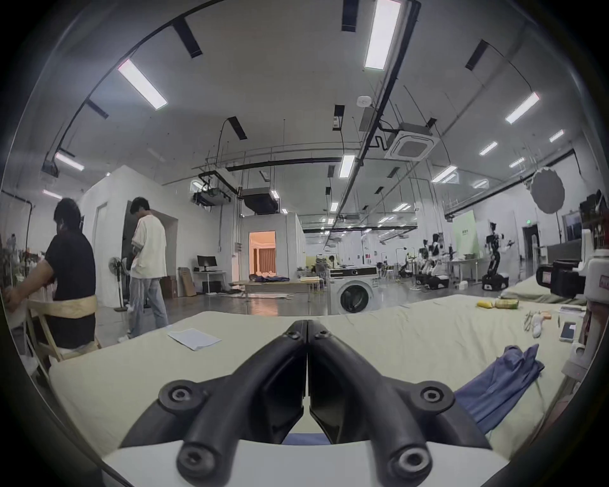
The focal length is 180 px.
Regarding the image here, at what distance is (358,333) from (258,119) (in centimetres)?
604.8

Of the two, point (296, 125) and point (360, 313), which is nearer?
point (360, 313)

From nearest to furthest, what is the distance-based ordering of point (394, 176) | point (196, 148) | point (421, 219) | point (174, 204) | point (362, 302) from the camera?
point (362, 302) → point (174, 204) → point (196, 148) → point (421, 219) → point (394, 176)

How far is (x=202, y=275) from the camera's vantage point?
550.6 cm

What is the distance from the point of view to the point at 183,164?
6.24m

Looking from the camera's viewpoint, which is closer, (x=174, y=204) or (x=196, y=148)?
(x=174, y=204)

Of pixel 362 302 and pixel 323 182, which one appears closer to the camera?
pixel 362 302

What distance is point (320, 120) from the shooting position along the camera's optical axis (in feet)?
15.87

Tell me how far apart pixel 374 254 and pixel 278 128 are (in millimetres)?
6878

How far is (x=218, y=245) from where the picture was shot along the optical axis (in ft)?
21.42

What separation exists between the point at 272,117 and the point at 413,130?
4031mm

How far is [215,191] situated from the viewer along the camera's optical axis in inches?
219.36

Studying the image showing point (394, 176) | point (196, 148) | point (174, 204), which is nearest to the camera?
point (174, 204)

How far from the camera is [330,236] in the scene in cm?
835.7

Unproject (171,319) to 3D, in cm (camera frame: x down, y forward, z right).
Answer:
(129.4, 236.0, -229.1)

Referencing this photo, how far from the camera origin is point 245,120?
461.8 centimetres

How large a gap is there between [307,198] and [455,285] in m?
8.04

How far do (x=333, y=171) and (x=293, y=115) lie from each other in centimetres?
394.3

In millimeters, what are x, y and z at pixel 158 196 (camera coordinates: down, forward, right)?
(-1309, 3765, -4024)

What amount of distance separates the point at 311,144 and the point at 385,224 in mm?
5733

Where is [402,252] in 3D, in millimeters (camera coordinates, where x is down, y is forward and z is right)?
(436, 8250, 4937)

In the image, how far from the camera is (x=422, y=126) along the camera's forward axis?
2.81 metres

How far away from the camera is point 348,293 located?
2.15m
